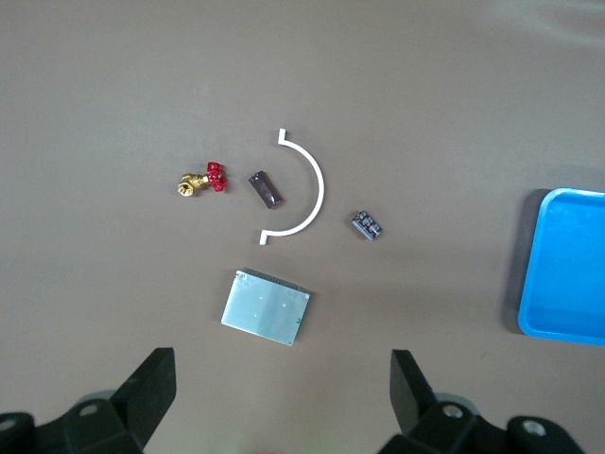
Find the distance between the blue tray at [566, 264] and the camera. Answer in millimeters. 648 mm
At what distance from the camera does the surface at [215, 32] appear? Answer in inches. 23.9 in
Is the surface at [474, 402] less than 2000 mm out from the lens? Yes
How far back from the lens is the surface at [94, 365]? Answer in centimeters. 67.6 cm
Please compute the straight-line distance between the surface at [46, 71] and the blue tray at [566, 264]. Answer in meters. 0.964 m
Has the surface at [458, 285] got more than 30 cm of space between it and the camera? Yes
